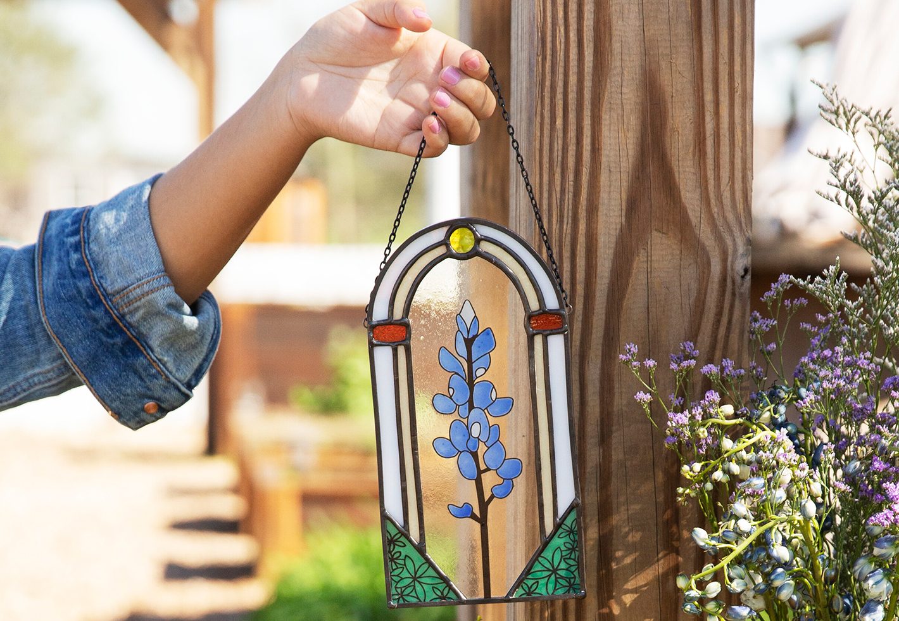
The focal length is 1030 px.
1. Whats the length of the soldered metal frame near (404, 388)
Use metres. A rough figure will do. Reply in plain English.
It's about 0.23 m long.
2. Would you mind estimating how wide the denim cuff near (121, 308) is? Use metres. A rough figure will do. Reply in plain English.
The denim cuff near (121, 308): about 0.16 m.
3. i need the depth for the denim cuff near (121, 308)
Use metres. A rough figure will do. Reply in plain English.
Looks like 0.72 m.
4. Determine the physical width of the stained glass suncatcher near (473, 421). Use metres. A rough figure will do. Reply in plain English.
Looks like 0.12 m.
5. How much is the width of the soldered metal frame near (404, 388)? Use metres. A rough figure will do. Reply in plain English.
0.12 m or so.
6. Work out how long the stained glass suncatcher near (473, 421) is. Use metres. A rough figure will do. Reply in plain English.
Probably 0.23 m.
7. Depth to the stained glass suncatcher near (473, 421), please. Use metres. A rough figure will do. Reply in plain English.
Roughly 0.62 m.
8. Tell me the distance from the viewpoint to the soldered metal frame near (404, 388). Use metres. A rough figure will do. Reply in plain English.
Maybe 0.62 m.
